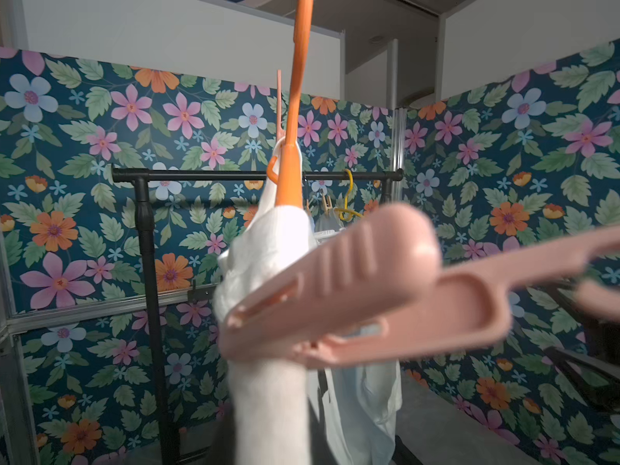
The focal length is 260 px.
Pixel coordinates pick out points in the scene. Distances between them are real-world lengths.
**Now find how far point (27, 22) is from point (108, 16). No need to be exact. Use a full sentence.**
The straight-line distance between point (108, 16) and point (27, 22) is 172mm.

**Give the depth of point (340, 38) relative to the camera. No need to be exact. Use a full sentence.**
The estimated depth of point (340, 38) from the camera is 1035mm.

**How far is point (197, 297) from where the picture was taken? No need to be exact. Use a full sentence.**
Looking through the camera, point (197, 297) is about 692mm away.

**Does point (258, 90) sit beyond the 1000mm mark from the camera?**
no

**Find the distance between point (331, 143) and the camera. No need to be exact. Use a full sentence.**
The depth of point (331, 143) is 888mm.

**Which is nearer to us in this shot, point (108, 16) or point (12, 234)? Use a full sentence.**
Weighing point (108, 16) against point (12, 234) for camera distance, the nearer is point (12, 234).

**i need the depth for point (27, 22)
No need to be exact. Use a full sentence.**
Point (27, 22) sits 513mm from the camera.

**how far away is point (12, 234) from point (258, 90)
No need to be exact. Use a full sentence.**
Measured point to point, point (258, 90) and point (12, 234) are 669mm apart.

